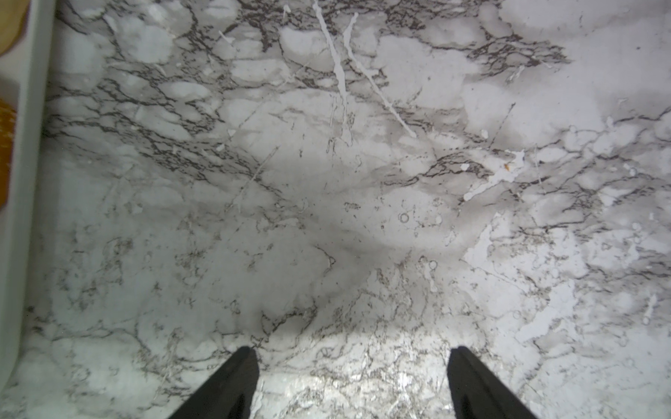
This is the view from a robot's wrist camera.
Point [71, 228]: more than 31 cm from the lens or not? nope
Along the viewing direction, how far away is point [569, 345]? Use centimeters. 13.8 cm
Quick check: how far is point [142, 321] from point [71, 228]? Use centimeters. 5.7 cm
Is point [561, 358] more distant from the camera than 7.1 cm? yep
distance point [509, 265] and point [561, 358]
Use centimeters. 5.9 cm
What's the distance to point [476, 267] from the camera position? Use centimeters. 14.0 cm
